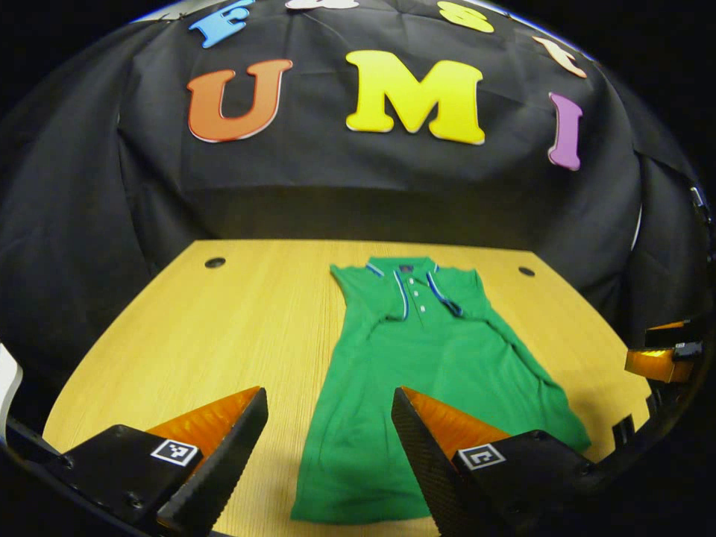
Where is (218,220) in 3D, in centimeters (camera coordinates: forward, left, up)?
(57.3, 38.5, 15.5)

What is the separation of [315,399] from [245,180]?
0.559 metres

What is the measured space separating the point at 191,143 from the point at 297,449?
730mm

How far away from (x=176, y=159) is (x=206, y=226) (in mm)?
250

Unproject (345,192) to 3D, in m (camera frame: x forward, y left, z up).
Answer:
(0.561, 0.028, 0.212)

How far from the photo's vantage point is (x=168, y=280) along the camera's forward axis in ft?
1.355

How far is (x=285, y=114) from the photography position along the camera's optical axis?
421mm

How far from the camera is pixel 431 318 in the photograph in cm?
35.7

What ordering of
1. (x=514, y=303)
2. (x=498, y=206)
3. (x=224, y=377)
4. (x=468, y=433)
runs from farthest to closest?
(x=498, y=206)
(x=514, y=303)
(x=224, y=377)
(x=468, y=433)

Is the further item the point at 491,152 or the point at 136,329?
the point at 491,152

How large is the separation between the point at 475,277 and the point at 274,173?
527mm

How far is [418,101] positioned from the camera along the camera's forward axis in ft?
1.364

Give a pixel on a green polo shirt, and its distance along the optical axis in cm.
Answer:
[425,372], 26.7 cm

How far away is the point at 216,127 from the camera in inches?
16.19

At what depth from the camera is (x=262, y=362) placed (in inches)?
10.55

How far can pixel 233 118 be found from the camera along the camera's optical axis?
40.6 cm

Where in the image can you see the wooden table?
(216, 329)

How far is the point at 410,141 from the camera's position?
0.484 meters

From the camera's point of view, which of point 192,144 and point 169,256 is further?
point 169,256
